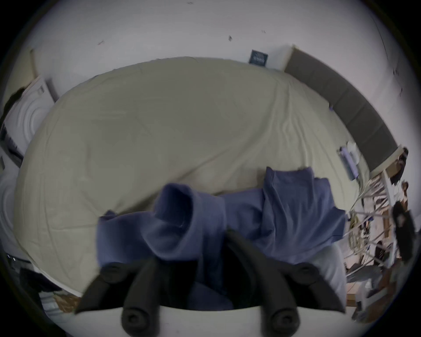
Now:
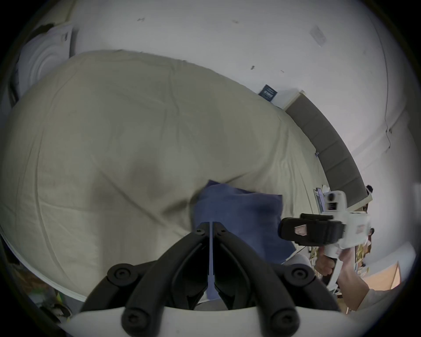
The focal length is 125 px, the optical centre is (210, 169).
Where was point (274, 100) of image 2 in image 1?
[268, 63]
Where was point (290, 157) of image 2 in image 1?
[295, 116]
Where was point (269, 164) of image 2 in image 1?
[261, 132]
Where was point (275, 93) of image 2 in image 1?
[266, 55]
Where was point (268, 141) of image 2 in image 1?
[259, 105]
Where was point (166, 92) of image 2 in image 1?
[129, 98]
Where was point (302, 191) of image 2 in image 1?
[320, 156]
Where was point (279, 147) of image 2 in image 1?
[277, 109]
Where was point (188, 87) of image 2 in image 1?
[153, 83]
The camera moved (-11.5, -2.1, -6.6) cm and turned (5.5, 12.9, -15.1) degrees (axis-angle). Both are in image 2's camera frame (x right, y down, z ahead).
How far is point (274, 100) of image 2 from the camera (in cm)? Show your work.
Match in image 1: (268, 63)
Lens distortion: too large to triangulate
Depth by eye ≈ 110.7 cm
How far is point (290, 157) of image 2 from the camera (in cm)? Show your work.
Match in image 1: (295, 116)
Lens distortion: too large to triangulate
Depth by eye ≈ 50.6 cm
